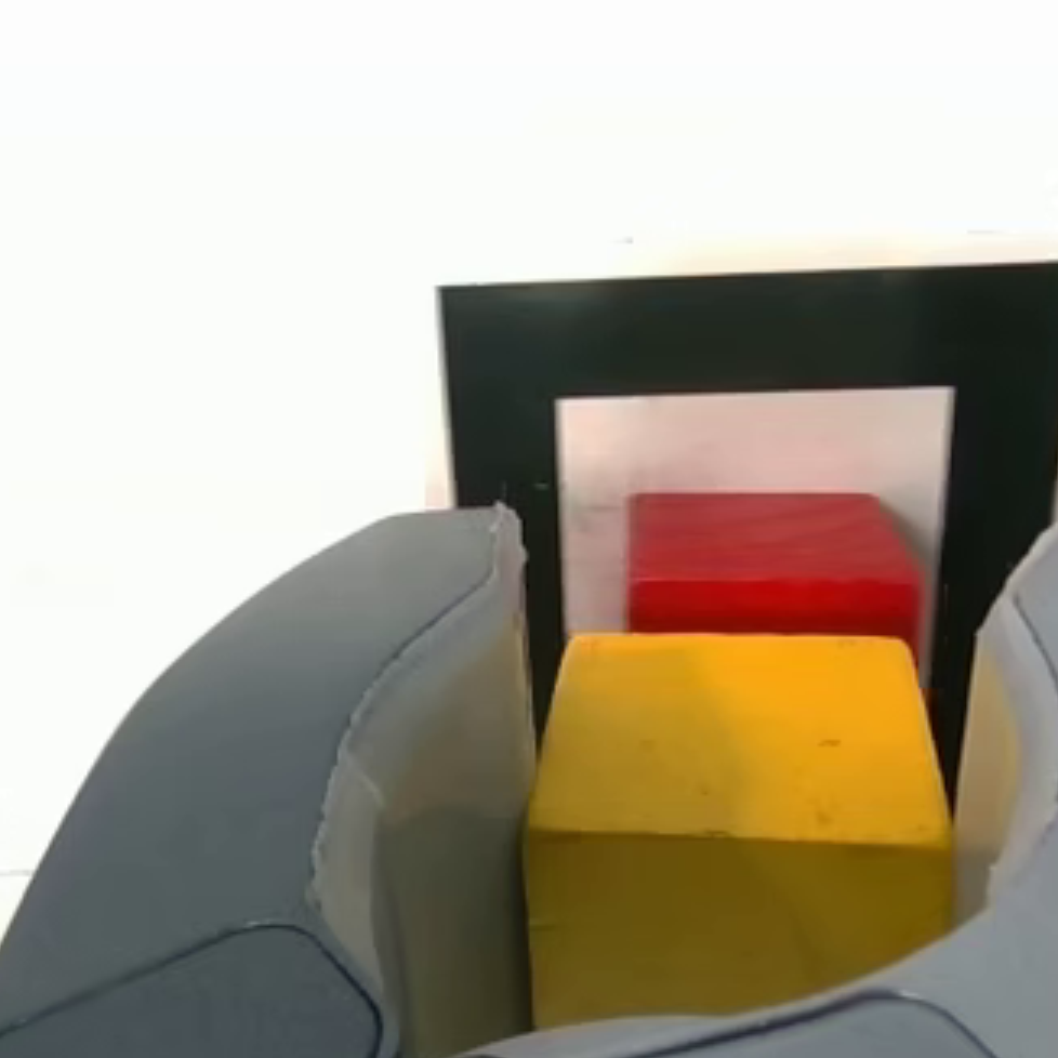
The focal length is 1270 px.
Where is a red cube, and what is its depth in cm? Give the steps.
Location: (728, 563)
Opposite edges: (630, 553), (921, 576)
Size in the image = sqrt((921 - 630)^2 + (576 - 553)^2) = 292 px
Actual size: about 4.0 cm
Depth = focal length * actual size / size in the image = 1270 * 4.0 / 292 = 17.4 cm
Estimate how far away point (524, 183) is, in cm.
19.0
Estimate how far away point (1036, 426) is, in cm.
19.7
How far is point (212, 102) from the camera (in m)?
0.189
